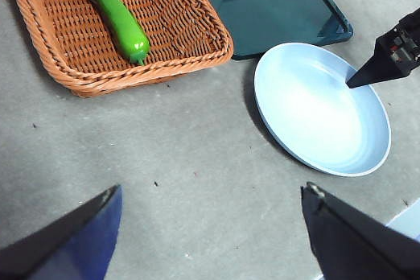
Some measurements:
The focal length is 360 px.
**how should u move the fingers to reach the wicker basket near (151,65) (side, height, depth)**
left: 5.7 cm, then up: 0.3 cm, then forward: 21.8 cm

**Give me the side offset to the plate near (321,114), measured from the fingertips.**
right: 14.2 cm

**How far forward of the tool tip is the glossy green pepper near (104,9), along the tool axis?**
29.7 cm

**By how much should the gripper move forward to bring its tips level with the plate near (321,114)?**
34.1 cm

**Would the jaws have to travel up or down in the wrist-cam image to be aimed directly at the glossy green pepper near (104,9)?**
up

